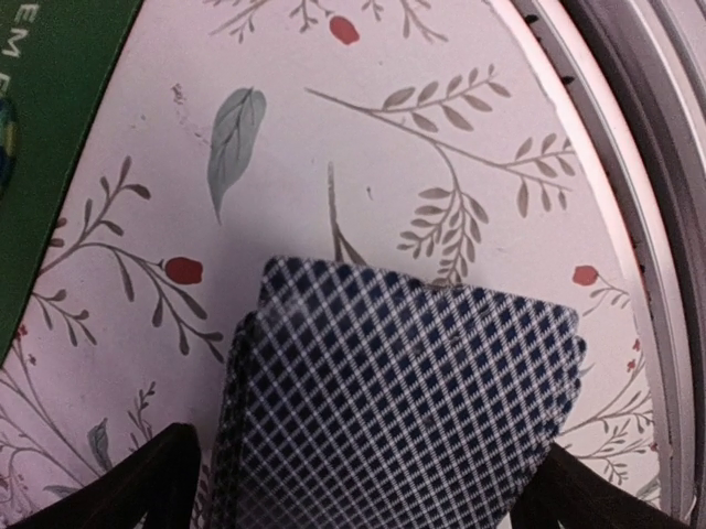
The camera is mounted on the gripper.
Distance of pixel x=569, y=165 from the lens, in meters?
0.082m.
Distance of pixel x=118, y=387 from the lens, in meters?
0.093m.
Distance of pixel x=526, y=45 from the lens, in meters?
0.079m.
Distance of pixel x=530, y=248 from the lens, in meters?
0.086m.
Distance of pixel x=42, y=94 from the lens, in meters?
0.076m.
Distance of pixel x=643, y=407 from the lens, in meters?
0.095m.
